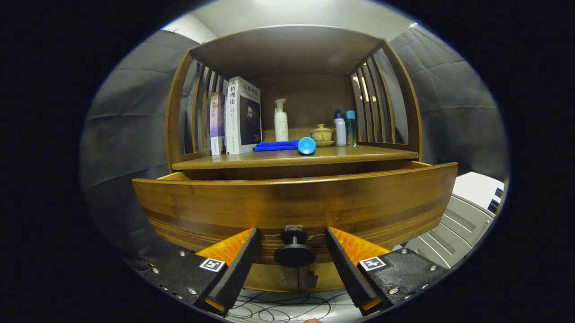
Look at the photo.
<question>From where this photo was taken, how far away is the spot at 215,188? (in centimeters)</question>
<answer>About 13.3 cm</answer>
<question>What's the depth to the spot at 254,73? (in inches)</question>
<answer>About 18.7 in</answer>
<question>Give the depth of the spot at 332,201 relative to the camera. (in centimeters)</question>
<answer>About 13.5 cm</answer>
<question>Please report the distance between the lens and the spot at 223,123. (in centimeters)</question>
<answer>About 42.3 cm</answer>
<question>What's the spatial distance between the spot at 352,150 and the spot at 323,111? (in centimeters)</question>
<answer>About 31.3 cm</answer>
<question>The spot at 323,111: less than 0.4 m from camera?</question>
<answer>No</answer>
